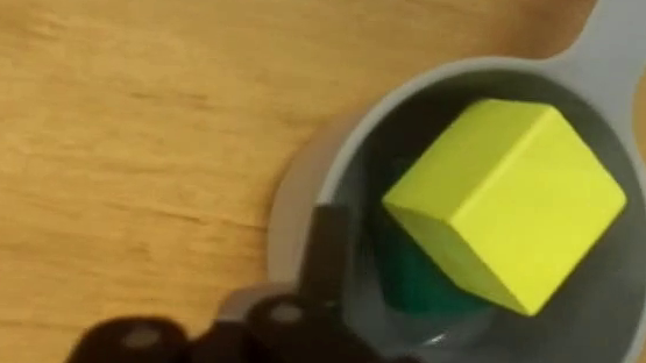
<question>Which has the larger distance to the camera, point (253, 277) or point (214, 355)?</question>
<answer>point (253, 277)</answer>
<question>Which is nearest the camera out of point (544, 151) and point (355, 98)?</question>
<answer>point (544, 151)</answer>
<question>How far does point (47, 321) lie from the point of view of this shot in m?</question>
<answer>0.207 m</answer>
